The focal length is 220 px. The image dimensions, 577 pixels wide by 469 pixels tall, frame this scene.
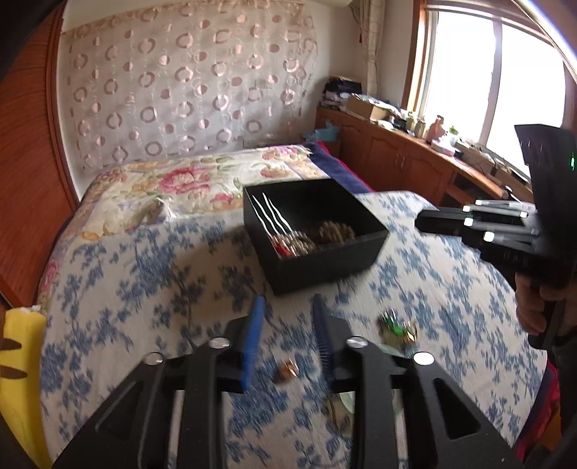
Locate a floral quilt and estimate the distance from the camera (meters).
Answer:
(188, 180), 0.966 meters

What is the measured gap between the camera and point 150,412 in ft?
0.126

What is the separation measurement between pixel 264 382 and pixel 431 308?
19.9 cm

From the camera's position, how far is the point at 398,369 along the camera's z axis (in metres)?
0.062

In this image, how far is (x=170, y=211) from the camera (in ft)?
2.402

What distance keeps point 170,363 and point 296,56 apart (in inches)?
88.57

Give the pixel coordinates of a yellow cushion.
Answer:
(18, 361)

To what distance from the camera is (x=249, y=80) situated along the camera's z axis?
1.519 m

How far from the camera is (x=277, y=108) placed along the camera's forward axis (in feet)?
5.812

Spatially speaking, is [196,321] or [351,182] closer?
[196,321]

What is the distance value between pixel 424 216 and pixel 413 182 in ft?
4.555

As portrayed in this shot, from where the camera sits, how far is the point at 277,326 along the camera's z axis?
19.1cm

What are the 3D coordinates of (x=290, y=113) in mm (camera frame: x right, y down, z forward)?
(18, -1256, 1845)

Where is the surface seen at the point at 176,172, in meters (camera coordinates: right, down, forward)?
(-0.590, -0.382, 1.020)

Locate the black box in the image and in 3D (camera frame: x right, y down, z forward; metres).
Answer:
[325,260], at (0.033, 0.013, 0.198)

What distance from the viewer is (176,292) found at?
0.203 m

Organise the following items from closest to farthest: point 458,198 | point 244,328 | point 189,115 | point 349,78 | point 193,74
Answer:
point 244,328 → point 458,198 → point 193,74 → point 189,115 → point 349,78

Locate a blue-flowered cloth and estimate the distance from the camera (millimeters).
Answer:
(152,289), 201 millimeters

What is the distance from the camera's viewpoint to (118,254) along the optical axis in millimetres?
228

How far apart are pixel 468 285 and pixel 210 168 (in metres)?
1.166

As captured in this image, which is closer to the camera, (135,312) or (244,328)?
(244,328)
